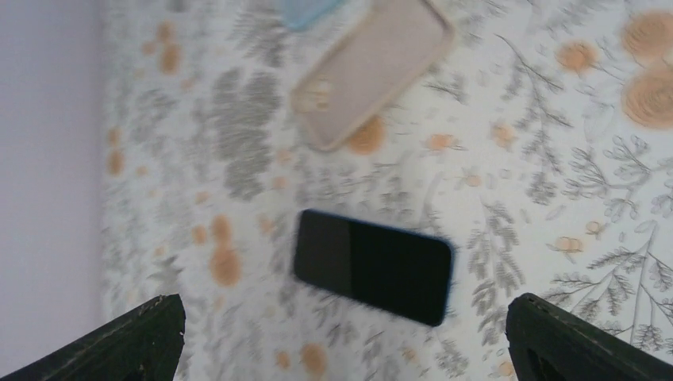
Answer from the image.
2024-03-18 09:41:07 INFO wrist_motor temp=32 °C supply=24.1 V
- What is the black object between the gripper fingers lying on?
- A white surface with a leafy pattern
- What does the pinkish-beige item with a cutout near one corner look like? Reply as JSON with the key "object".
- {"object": "phone case"}
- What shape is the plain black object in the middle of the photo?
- Rectangle with rounded corners
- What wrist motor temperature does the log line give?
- The log line gives a wrist motor temperature of 32 °C.
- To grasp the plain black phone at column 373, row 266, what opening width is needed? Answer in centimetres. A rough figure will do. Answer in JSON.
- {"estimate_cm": 7}
